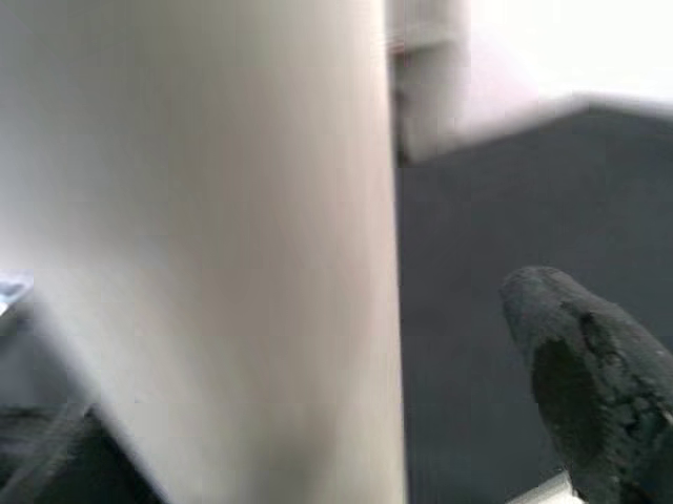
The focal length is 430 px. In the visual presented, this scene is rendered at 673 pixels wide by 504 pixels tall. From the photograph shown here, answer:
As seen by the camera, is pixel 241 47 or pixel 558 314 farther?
pixel 558 314

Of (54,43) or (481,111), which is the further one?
(481,111)

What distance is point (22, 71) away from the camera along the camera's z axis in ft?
0.137

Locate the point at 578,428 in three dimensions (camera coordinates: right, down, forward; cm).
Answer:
(3.8, 2.9, 6.5)

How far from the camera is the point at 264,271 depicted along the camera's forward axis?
0.165 ft

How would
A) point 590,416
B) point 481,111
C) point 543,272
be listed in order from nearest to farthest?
point 590,416
point 543,272
point 481,111

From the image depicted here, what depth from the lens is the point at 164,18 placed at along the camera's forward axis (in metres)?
0.041

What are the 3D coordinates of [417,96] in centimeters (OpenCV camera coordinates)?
(16.9, -29.7, 85.1)

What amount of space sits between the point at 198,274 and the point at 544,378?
0.200 feet

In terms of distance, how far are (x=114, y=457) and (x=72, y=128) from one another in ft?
0.161

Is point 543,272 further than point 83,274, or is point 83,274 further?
point 543,272

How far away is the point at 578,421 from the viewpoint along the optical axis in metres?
0.065

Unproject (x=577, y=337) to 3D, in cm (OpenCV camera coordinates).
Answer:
(3.9, 1.5, 6.8)

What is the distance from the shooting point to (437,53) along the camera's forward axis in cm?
78.6

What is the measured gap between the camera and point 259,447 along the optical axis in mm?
61

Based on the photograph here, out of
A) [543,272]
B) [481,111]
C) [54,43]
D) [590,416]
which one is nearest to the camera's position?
[54,43]

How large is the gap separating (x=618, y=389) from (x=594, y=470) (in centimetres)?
1.4

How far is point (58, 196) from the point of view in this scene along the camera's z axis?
1.99 inches

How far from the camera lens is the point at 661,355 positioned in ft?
0.204

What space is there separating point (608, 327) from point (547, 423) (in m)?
0.021

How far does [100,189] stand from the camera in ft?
0.170

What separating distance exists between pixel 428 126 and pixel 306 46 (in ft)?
2.855
